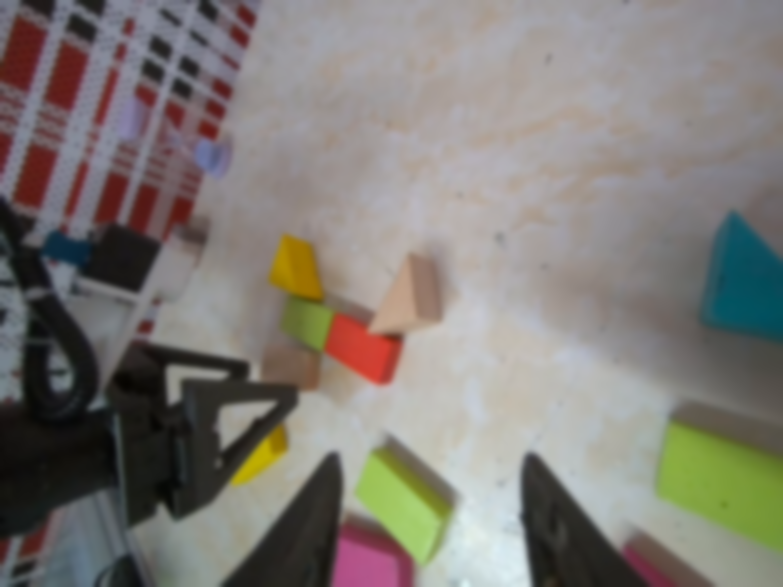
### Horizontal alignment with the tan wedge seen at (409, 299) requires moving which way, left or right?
Left.

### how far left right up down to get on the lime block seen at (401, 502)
Left: 1.5 centimeters, then down: 10.8 centimeters.

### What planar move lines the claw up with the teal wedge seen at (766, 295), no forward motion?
Right: 12.2 centimeters, then up: 3.3 centimeters.

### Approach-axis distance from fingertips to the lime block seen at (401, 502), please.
Roughly 6.1 centimeters.

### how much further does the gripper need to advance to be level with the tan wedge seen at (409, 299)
Roughly 11.4 centimeters.

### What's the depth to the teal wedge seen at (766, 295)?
Roughly 11.8 centimeters.

